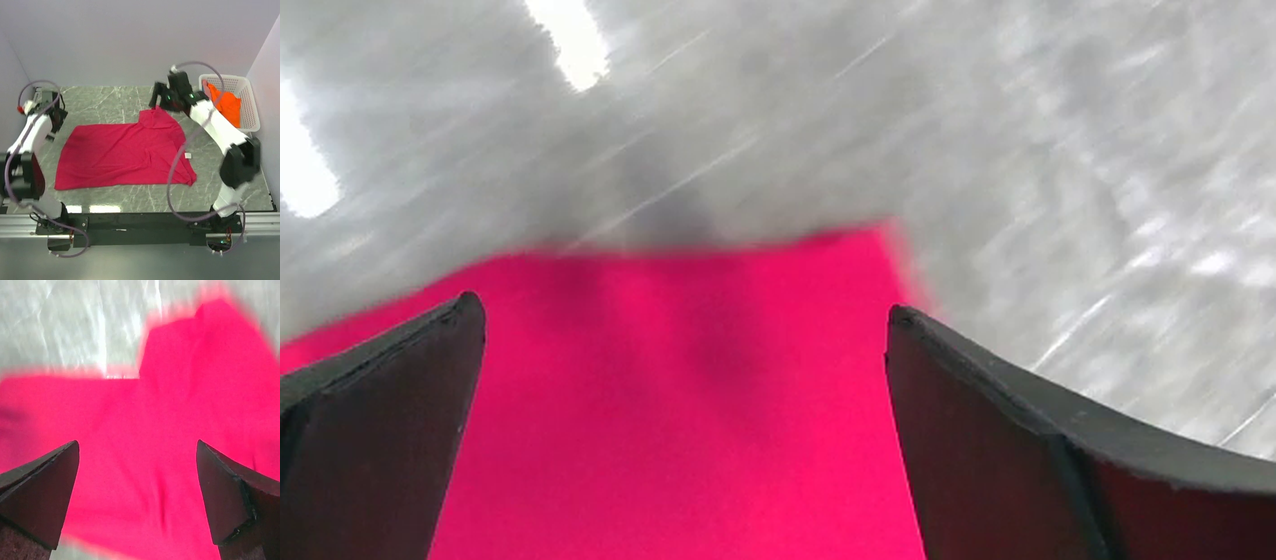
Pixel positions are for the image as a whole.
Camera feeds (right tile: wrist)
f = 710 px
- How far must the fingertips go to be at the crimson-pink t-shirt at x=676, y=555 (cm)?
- 18.8 centimetres
